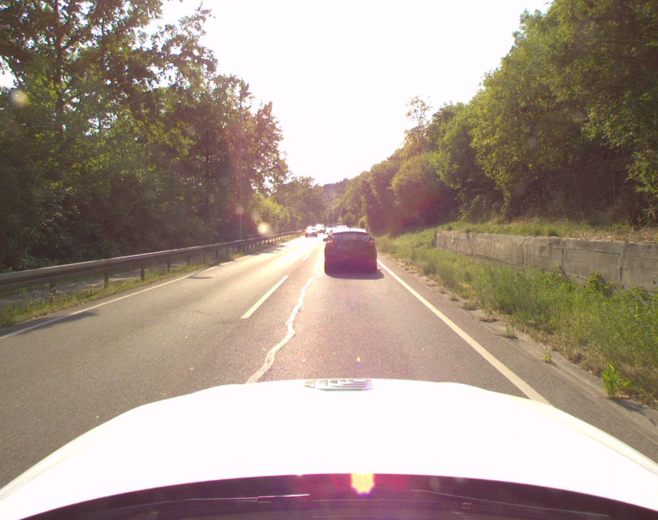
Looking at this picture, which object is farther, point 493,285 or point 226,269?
point 226,269

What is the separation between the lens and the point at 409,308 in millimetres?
7757

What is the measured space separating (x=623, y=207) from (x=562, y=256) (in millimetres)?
2792

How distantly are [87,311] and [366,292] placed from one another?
5.64 meters

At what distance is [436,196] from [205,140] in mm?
18090

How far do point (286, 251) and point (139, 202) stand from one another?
9955 mm

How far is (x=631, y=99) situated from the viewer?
21.9ft

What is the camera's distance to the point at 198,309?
7826 mm

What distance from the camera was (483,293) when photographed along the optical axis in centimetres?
827

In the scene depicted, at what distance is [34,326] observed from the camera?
22.6 feet

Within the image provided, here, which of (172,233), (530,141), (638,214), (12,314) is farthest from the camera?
(172,233)

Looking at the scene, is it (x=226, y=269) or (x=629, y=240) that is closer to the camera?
(x=629, y=240)

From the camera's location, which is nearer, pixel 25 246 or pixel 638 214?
pixel 638 214

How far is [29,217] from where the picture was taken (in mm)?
12798

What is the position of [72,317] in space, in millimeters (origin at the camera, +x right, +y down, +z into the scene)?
(-4494, 971, 7475)

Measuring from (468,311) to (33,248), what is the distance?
47.2 feet

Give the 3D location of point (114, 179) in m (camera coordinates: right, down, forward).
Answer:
(-9.01, -3.36, 17.32)

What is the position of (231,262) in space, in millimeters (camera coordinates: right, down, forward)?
(-4422, 61, 19065)

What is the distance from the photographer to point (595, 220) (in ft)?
34.4

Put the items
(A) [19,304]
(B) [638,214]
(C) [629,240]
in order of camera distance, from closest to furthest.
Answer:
(C) [629,240], (A) [19,304], (B) [638,214]

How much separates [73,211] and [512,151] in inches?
661

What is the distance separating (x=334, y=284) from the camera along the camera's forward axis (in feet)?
35.4

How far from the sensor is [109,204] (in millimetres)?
16542
